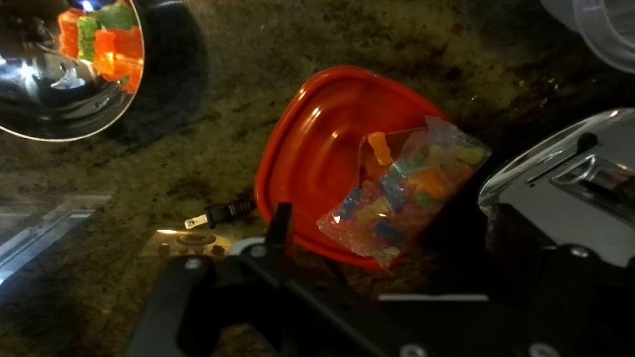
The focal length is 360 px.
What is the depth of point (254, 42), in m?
0.272
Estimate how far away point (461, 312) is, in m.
0.091
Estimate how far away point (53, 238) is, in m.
0.316
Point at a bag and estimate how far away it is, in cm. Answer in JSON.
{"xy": [402, 189], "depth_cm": 28.4}
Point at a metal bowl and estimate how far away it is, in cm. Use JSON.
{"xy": [69, 106], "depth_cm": 23.4}
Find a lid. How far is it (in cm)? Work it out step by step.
Pixel: (318, 134)
Endpoints: (304, 247), (382, 76)
Size in pixels = √((382 − 304)² + (247 − 76)²) = 188 px
Physical size ≈ 15.3 cm
Distance from the camera = focal length × physical size ÷ size in pixels = 360 × 15.3 ÷ 188 = 29.3 cm
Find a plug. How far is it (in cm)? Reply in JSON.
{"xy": [221, 213], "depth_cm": 29.5}
